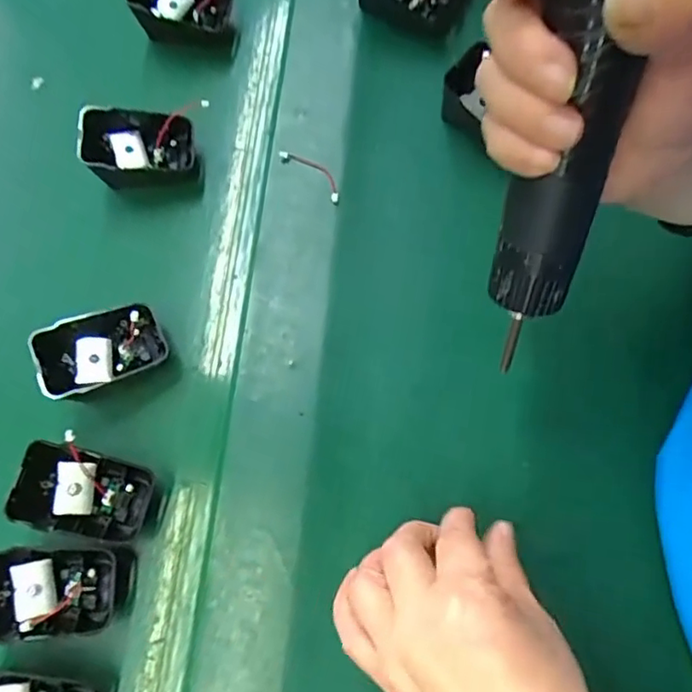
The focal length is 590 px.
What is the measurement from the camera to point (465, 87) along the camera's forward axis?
36.9 centimetres

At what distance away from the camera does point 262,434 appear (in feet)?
1.145

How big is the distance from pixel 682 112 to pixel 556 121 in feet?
0.155

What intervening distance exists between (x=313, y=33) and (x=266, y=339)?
22.6 centimetres

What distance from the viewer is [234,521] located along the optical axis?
1.096ft

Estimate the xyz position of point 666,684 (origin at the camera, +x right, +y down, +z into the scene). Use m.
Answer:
(0.169, 0.178, 0.313)

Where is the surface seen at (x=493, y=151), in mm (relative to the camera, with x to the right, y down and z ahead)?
(55, -73, 220)

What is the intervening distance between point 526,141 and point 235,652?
0.282 meters

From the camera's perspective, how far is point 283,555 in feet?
1.075

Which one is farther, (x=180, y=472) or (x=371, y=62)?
(x=371, y=62)

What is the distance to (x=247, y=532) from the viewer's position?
1.088 feet

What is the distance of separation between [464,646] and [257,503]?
0.493ft

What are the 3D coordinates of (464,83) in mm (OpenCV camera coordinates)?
(74, -164, 368)

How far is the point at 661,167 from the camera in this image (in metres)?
0.228

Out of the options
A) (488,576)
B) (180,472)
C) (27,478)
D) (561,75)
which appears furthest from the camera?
(180,472)

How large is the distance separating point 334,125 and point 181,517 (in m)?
0.272

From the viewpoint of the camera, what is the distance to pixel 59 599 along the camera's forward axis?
31.9 centimetres

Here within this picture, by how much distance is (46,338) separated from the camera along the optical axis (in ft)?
1.115

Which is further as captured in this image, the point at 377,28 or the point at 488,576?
the point at 377,28

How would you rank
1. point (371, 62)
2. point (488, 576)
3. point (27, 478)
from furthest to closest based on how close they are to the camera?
point (371, 62), point (27, 478), point (488, 576)

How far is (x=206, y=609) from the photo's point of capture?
321 mm
